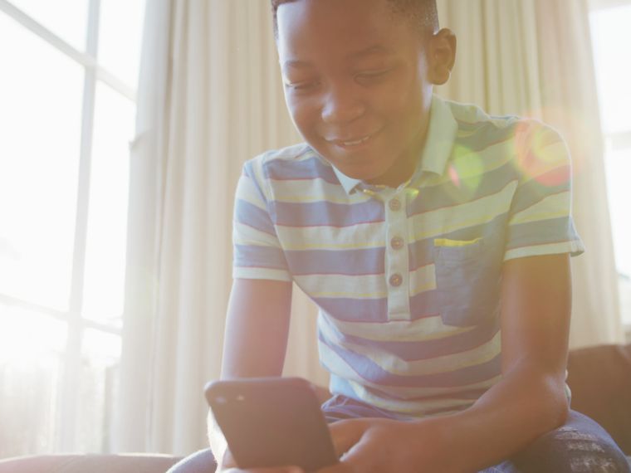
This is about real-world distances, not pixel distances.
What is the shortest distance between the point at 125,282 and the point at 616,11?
2.07 m

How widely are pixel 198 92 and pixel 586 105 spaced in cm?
129

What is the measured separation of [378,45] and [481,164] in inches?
9.2

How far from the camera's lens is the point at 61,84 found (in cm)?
248

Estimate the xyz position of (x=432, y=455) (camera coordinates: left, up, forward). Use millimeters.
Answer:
(-122, -229, 858)

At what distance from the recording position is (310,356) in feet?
9.01

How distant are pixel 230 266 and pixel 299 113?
1652 millimetres

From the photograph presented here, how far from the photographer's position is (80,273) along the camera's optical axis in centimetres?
246

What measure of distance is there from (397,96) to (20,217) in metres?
1.50

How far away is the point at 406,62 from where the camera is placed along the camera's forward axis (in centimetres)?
111

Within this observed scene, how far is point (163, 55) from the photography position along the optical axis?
8.91 ft

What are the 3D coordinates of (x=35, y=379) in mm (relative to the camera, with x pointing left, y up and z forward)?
(787, -402, 2266)

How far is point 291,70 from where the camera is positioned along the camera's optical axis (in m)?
1.10

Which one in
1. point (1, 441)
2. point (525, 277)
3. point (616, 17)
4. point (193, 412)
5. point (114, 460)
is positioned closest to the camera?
point (525, 277)

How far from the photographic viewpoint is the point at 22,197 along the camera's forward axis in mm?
2283

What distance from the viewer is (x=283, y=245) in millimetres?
1245

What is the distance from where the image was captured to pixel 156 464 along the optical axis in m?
1.46

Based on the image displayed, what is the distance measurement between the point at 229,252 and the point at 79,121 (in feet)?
2.10

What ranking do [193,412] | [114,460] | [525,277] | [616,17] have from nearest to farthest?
[525,277] < [114,460] < [193,412] < [616,17]

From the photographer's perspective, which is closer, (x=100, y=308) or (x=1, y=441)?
(x=1, y=441)

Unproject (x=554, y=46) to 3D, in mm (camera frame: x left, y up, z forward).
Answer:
(-807, 645, 2788)

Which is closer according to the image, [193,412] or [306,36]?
[306,36]
